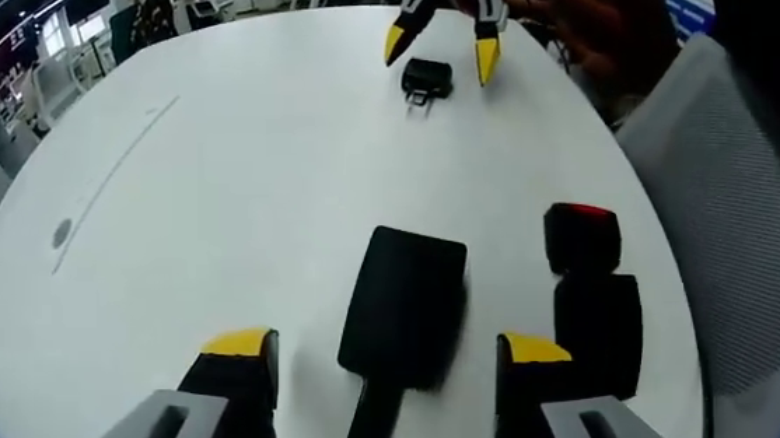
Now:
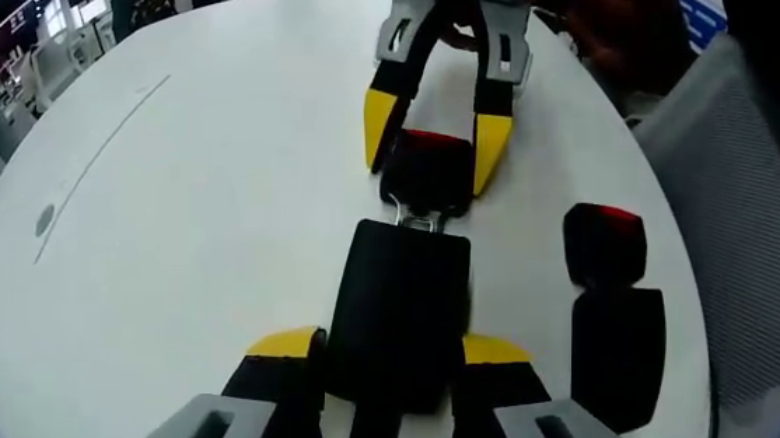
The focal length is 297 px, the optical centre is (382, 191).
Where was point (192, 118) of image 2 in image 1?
[205, 137]
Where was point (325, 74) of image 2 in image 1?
[326, 96]
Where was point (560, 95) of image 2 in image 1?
[545, 105]
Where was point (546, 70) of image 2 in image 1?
[530, 81]
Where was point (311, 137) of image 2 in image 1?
[317, 154]
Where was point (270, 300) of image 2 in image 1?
[287, 295]
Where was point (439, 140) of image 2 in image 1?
moved
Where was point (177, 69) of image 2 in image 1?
[185, 90]
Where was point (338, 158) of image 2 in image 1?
[342, 172]
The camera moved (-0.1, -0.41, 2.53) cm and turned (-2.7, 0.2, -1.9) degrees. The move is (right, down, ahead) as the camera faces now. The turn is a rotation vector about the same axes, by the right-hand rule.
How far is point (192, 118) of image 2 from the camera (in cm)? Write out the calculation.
Same point in image 1: (205, 137)
Lens distortion: too large to triangulate
Estimated depth ≈ 23.1 cm
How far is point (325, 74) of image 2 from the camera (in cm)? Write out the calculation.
Same point in image 1: (326, 96)
Lens distortion: too large to triangulate
Estimated depth ≈ 26.9 cm
